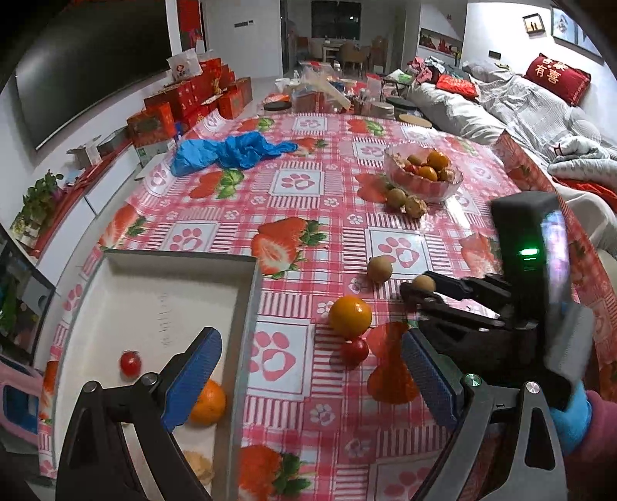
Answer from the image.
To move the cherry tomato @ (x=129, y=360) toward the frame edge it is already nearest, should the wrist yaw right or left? right
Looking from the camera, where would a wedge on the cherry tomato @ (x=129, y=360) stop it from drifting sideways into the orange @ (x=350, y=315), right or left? right
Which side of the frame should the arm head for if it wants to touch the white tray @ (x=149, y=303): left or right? left
